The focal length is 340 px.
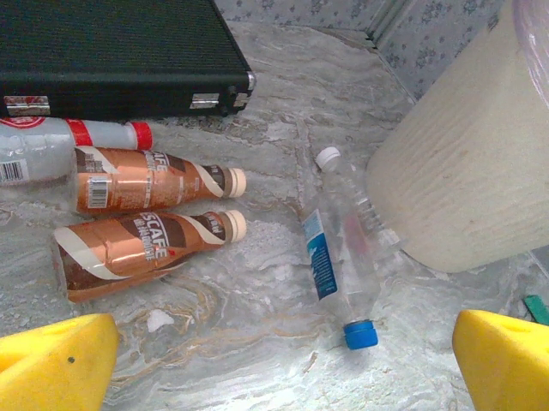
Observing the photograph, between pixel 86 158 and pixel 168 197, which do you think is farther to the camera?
pixel 168 197

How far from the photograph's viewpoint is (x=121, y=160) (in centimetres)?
28.1

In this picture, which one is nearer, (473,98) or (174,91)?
(473,98)

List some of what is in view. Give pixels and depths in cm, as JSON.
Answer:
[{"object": "table", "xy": [249, 309], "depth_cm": 32.6}, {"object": "blue-capped bottle", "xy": [339, 266], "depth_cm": 33.6}, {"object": "black case", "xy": [111, 51], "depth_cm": 33.3}]

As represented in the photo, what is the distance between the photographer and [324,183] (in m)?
0.45

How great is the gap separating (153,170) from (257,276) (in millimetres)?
146

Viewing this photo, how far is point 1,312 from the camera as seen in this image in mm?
249

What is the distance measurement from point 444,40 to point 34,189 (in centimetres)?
75.5

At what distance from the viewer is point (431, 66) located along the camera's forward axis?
0.72 metres

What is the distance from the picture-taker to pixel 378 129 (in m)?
0.57

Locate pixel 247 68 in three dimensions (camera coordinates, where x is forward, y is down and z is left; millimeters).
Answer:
(402, -165, 37)

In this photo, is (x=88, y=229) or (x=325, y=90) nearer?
(x=88, y=229)

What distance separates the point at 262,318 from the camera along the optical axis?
327 mm

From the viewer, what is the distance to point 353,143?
52.2 centimetres

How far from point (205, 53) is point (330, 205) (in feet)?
0.75

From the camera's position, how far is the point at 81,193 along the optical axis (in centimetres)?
26.3

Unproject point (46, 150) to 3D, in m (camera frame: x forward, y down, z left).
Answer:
(0.278, -0.047, 0.194)

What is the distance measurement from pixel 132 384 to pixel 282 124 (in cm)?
35.6
